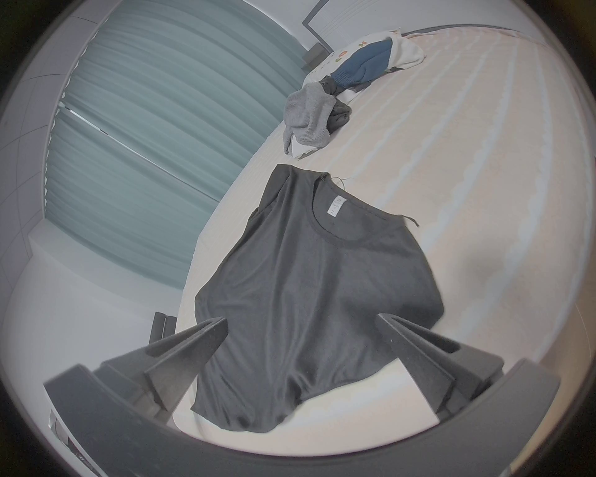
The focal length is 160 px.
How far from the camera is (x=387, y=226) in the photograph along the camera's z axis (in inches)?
6.37

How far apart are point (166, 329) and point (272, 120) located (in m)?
2.73

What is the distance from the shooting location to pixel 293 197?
32.8 centimetres

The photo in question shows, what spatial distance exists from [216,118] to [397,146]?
1526 millimetres

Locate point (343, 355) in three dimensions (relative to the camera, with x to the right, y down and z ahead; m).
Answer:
(0.043, 0.109, 0.128)

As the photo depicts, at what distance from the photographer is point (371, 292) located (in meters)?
0.14

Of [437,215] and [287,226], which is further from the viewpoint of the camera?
[287,226]

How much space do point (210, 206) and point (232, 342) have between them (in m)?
1.59

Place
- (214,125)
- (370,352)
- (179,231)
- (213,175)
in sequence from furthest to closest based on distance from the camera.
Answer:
(179,231) → (213,175) → (214,125) → (370,352)

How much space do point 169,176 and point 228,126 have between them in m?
0.73

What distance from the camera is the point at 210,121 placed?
3.573 feet

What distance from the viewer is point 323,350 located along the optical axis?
5.62 inches

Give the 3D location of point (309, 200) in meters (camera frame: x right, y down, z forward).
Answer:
(0.021, -0.070, 0.284)

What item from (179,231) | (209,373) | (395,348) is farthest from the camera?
(179,231)

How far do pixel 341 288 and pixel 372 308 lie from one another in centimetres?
4.2

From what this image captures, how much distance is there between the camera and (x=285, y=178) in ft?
1.19

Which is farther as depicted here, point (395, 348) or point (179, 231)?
point (179, 231)

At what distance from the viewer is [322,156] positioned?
0.33m

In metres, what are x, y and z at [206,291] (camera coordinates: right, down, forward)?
(-0.305, 0.174, 0.481)

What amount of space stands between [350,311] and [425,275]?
79 millimetres

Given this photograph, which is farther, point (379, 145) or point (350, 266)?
point (379, 145)

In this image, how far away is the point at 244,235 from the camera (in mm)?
398

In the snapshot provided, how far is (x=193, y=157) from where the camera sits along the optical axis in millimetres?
1218
